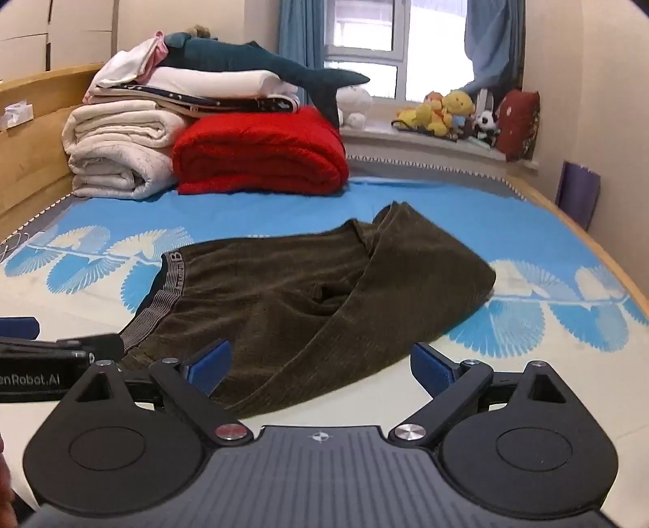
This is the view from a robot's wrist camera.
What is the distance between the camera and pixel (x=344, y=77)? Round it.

86 cm

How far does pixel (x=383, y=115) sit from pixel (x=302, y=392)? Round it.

181 cm

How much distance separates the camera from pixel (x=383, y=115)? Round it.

171 cm

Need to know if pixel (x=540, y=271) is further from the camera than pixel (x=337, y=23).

No

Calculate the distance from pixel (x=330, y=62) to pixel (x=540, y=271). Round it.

200 cm

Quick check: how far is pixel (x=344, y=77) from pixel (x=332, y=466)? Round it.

106 cm

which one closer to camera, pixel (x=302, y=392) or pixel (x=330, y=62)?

Pixel (x=302, y=392)

